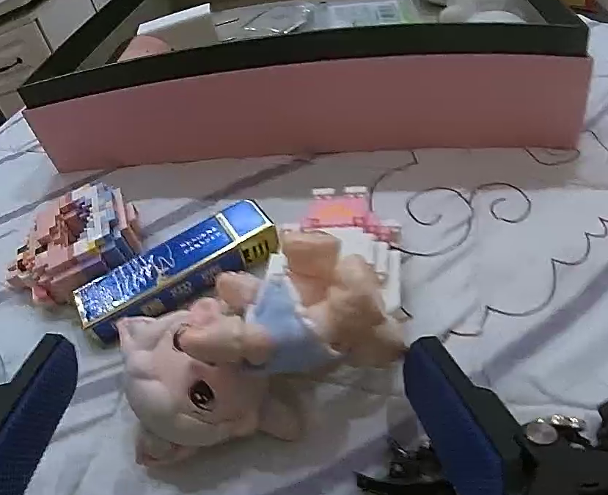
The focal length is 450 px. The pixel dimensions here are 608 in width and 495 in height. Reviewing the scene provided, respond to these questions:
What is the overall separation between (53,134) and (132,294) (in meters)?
0.119

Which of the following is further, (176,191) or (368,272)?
(176,191)

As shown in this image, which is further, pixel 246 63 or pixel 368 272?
pixel 246 63

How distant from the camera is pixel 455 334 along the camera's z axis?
130 mm

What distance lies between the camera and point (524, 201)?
158 millimetres

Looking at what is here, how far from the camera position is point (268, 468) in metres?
0.112

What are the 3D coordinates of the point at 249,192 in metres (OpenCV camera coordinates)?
(-0.022, -0.023, 0.186)

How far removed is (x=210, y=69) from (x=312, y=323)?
12.1cm

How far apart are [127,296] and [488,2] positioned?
0.203m

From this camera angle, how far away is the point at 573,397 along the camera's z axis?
0.108 meters

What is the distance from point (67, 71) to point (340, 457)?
0.242 meters

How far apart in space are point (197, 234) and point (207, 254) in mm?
11

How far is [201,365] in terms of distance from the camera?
0.104 meters

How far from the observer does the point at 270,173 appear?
0.193m

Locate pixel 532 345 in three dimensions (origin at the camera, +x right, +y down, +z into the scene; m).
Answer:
(0.070, 0.030, 0.122)

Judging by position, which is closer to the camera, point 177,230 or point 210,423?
point 210,423

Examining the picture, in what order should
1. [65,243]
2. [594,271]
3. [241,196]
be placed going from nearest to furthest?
[594,271] → [65,243] → [241,196]

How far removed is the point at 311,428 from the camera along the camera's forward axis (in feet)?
0.387

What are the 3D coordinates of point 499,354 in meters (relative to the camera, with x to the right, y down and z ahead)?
(0.059, 0.032, 0.123)

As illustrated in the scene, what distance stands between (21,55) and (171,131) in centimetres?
100.8

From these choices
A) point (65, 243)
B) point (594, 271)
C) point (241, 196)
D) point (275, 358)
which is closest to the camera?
point (275, 358)

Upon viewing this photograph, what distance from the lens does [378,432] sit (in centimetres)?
11.5

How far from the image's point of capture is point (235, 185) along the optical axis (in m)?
0.191
